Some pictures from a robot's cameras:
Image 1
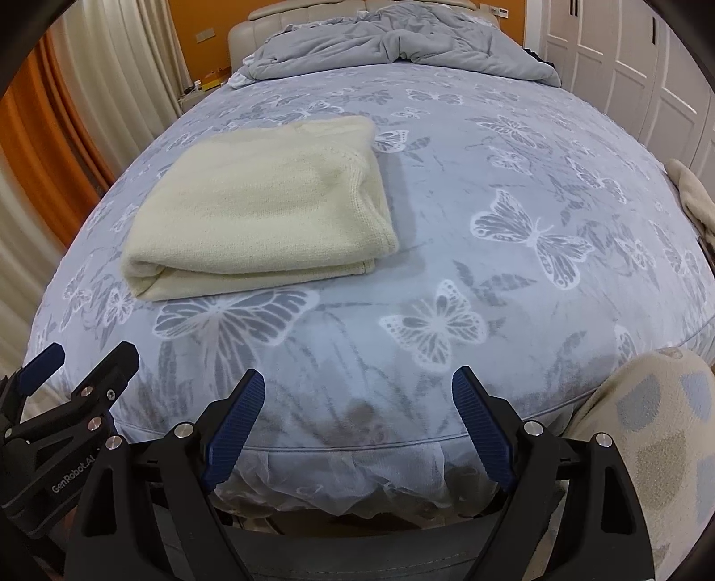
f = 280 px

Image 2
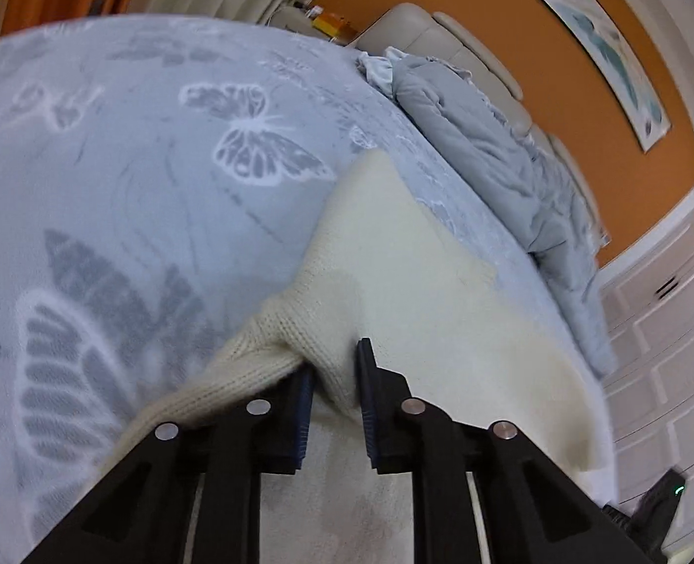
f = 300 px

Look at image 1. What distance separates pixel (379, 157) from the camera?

approx. 312 mm

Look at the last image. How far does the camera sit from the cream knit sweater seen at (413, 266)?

approx. 206 mm

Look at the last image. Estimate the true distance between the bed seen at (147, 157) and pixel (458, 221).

approx. 389 mm

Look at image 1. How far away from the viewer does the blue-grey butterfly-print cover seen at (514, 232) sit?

approx. 225 mm

